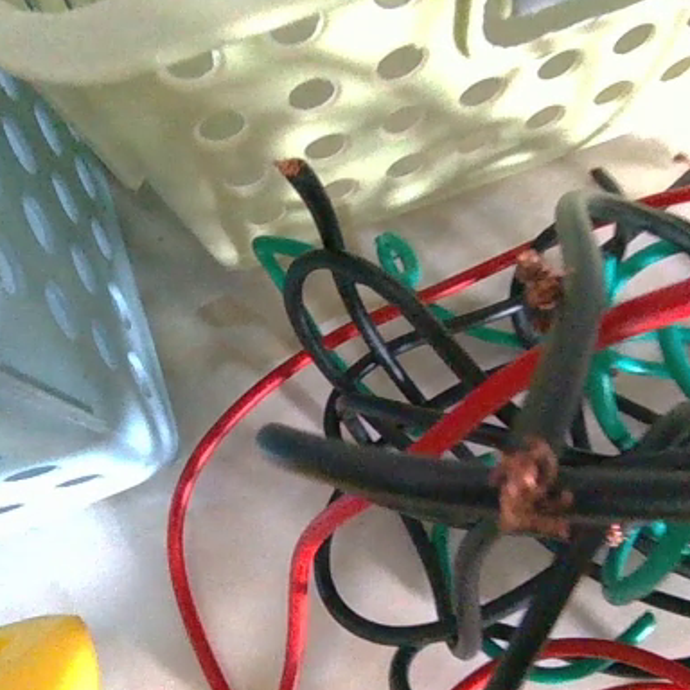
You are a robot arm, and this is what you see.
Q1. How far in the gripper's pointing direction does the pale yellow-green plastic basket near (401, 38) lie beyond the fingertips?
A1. Estimated 1.8in.

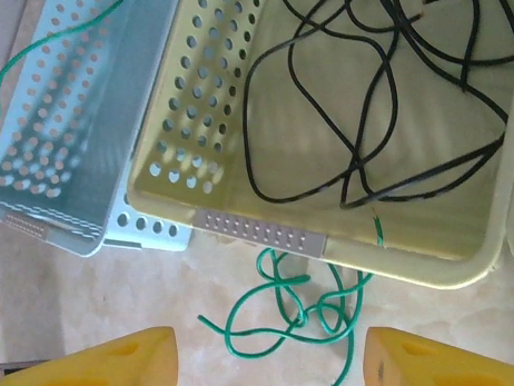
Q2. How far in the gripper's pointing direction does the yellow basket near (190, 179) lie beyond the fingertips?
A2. Estimated 8.1in.

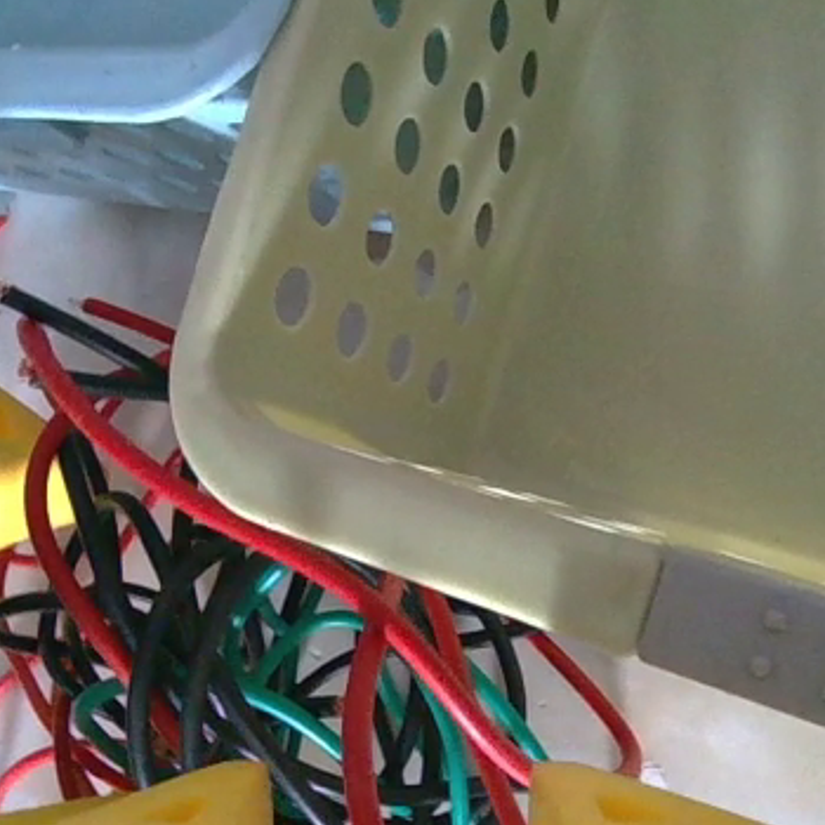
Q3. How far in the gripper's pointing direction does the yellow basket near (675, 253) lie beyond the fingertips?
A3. Estimated 4.1in.

